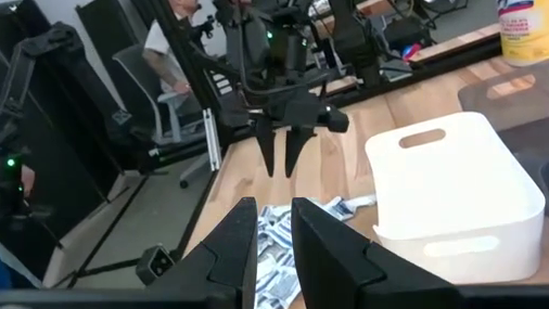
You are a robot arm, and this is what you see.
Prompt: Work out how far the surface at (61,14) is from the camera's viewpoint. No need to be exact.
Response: 118 inches.

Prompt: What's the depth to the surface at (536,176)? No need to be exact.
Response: 13 inches.

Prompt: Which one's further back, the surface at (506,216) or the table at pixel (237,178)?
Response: The table at pixel (237,178).

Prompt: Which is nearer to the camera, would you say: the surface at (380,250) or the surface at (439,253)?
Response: The surface at (380,250).

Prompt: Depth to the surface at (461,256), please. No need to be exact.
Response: 13 inches.

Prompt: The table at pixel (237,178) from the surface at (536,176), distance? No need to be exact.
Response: 19 inches.

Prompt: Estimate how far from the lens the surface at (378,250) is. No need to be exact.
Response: 3 inches.

